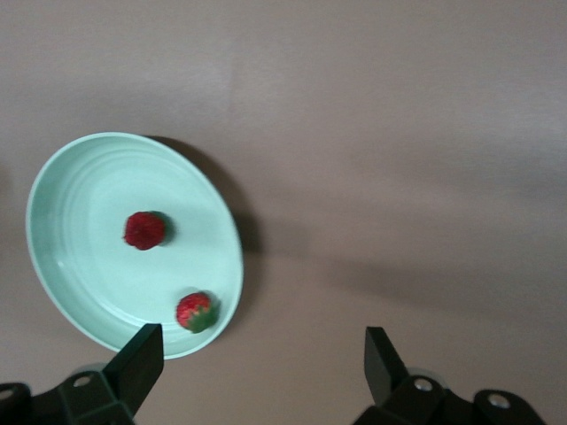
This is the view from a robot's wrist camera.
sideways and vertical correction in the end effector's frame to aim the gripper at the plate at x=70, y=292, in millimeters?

Move 192 mm to the left and 23 mm down.

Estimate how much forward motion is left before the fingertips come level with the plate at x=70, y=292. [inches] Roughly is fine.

6 in ahead.

